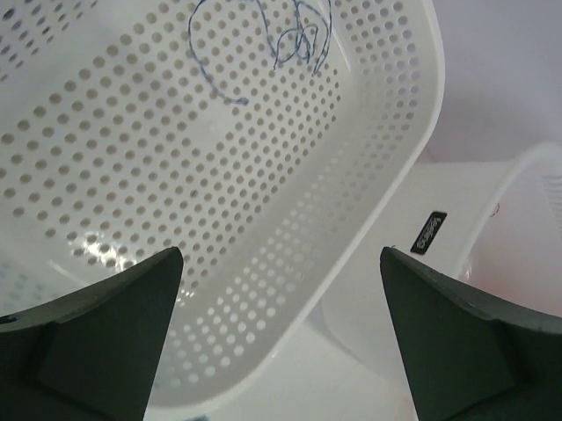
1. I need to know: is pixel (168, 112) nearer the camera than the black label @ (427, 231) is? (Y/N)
Y
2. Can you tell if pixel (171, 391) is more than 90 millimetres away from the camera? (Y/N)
Y
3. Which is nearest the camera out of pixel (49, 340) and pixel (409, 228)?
pixel (49, 340)
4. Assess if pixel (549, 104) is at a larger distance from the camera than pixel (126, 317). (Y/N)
Y
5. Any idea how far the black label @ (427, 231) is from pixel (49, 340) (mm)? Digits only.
296
